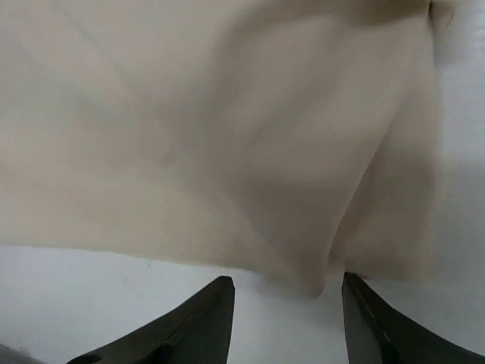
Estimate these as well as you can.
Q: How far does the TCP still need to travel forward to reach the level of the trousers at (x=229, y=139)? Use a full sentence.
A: Along the tool axis, the trousers at (x=229, y=139) sits beyond the tool tip by 51 millimeters.
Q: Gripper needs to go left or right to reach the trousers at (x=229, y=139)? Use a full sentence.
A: Relative to the gripper, the trousers at (x=229, y=139) is on the left.
